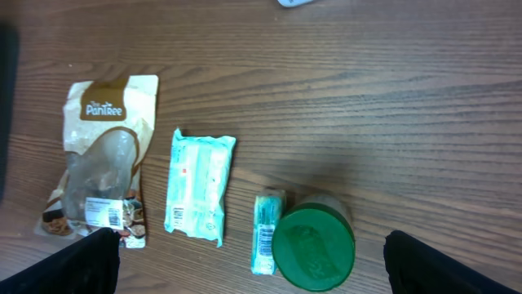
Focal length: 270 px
the green-lidded jar approach depth from the gripper tips: 3.3 inches
the teal packet located at x=201, y=153 horizontal offset from tool tip: 2.6 inches to the left
sideways offset of the snack bag located at x=109, y=109 from fingertips: 8.0 inches to the left
end effector to the snack bag located at x=109, y=109 axial: 10.6 inches
